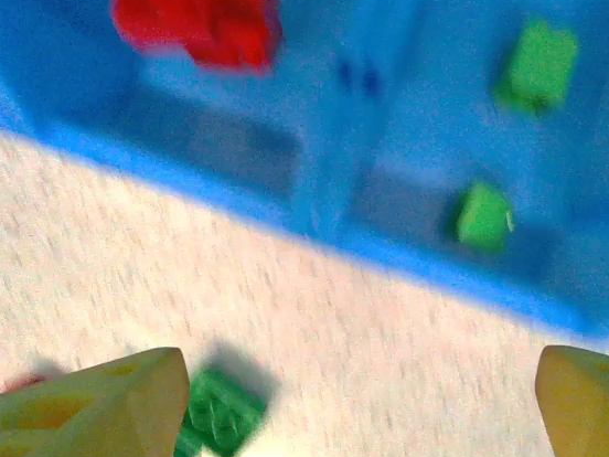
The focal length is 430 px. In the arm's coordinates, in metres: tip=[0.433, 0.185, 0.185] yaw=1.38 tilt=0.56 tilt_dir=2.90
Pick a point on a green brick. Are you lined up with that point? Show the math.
Green brick: pixel (221, 414)
Where the gripper would land: (350, 294)
Offset right in the picture: about -0.072 m
Offset up in the picture: about -0.064 m
Picture right, in the arm's axes = (cos(yaw), sin(yaw)) = (cos(1.38), sin(1.38)) = (0.190, 0.982)
Picture up, in the arm's axes = (-sin(yaw), cos(yaw)) = (-0.982, 0.190)
Move = offset right * picture right + offset up * picture up = -0.072 * (0.190, 0.982) + (-0.064) * (-0.982, 0.190) = (0.049, -0.083) m
Target = tip + move = (0.433, 0.185) + (0.049, -0.083) = (0.482, 0.102) m
Distance to move = sqrt(0.049^2 + (-0.083)^2) = 0.096 m
Lined up (within 0.02 m)? 0.096 >= 0.02, so no
